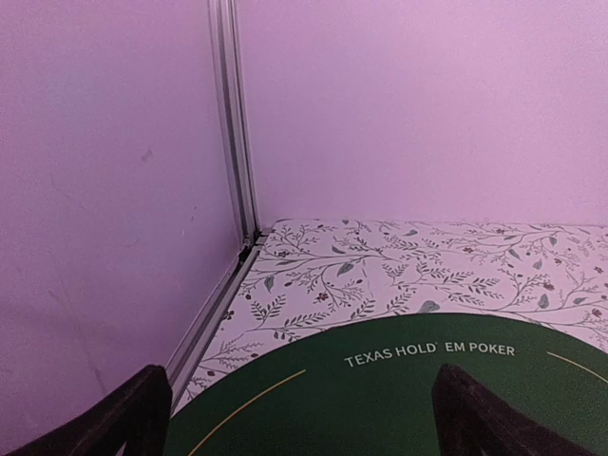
[INFO] the spot at (85, 208) observed depth (inches): 8.5
[INFO] estimated 3D distance, the spot at (143, 106) to the spot at (313, 66) (inches): 9.9
[INFO] proximity winner the spot at (143, 106) vs the spot at (127, 389): spot at (127, 389)
[INFO] camera-to-spot at (508, 256) distance (inches): 15.2
[INFO] spatial distance the spot at (127, 389) to the spot at (85, 208) (inches): 7.7
[INFO] the spot at (497, 443) depth (from camera) (inches): 2.1
